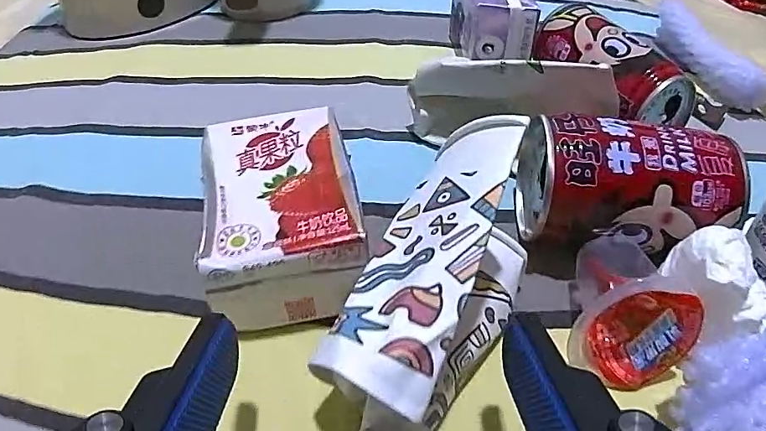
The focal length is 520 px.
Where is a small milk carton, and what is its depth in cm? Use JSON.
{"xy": [283, 256], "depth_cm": 14.4}
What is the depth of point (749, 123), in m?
0.273
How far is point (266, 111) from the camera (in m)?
0.259
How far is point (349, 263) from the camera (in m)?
0.151
